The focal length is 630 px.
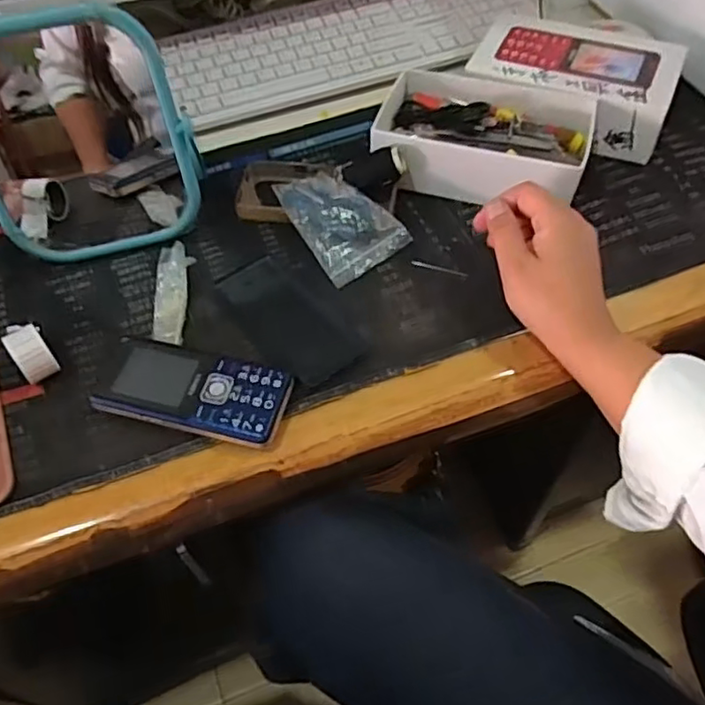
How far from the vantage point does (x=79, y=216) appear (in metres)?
0.576

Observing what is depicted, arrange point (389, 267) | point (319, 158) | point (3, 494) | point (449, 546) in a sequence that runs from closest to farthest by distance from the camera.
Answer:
point (3, 494)
point (449, 546)
point (389, 267)
point (319, 158)

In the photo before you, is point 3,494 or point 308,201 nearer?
point 3,494

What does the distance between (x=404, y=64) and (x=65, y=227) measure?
0.357 meters

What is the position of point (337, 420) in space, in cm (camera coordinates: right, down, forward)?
(-1.0, 4.6, 42.3)

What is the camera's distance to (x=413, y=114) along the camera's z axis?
569 mm

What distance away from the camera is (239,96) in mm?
614

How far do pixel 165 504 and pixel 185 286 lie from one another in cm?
17.3

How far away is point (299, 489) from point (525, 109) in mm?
376

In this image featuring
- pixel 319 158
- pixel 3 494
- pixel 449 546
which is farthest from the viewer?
pixel 319 158

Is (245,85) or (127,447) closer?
(127,447)

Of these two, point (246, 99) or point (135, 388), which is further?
point (246, 99)

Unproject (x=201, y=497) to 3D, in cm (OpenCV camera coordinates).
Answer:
(-9.7, 9.4, 40.2)

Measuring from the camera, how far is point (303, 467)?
1.351ft

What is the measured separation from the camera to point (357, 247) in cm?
49.1

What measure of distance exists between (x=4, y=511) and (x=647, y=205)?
1.732 feet

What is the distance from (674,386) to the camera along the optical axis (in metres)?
0.366

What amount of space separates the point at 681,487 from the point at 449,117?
0.350 m

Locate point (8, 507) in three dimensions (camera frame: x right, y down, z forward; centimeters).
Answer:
(-21.5, 9.7, 38.8)

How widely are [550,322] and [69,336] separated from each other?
1.138ft

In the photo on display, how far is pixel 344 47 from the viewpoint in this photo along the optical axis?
2.127 ft

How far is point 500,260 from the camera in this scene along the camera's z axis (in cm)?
43.7

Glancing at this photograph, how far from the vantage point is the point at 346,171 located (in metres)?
0.519
